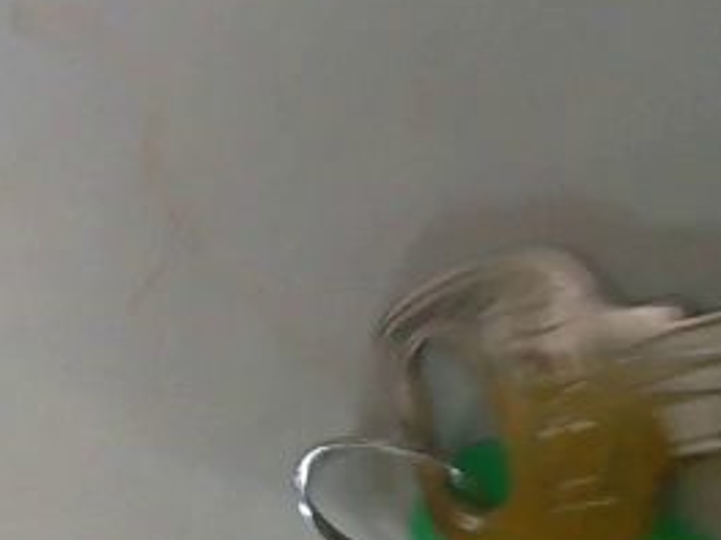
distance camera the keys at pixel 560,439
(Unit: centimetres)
8.8 cm
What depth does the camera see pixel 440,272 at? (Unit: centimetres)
8.9 cm
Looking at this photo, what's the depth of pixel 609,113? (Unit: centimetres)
7.9 cm
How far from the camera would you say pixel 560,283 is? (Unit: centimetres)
8.4 cm
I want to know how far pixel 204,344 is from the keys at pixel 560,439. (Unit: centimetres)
3.6 cm
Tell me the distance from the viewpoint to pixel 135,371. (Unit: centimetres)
11.0 cm
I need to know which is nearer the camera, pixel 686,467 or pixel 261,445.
Pixel 686,467
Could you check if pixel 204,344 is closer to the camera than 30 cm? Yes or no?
Yes
